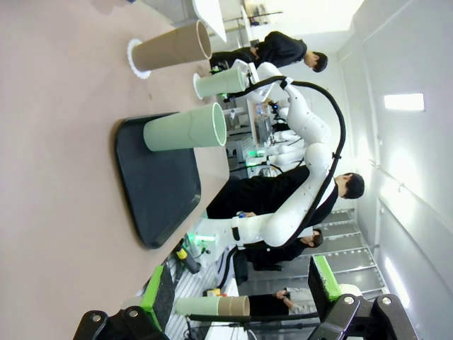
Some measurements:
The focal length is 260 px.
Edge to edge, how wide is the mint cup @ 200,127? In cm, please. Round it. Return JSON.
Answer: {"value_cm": 7}
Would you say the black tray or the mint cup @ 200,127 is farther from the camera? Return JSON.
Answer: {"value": "black tray"}
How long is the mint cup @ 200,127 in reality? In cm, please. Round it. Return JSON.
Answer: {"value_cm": 18}
